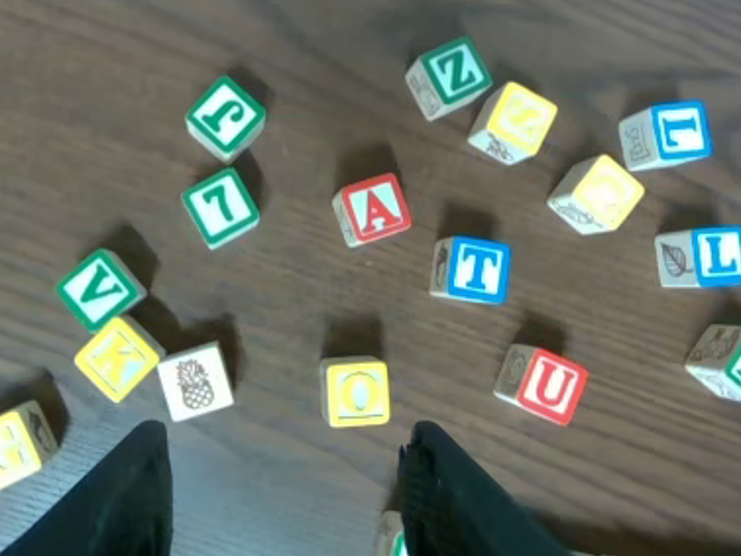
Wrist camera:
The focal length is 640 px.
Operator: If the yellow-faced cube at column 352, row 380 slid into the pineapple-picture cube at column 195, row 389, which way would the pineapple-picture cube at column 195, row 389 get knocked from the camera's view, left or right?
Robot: Left.
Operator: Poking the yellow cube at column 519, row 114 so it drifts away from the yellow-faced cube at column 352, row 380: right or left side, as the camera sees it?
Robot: Left.
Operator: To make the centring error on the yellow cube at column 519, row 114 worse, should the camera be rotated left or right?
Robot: Left.
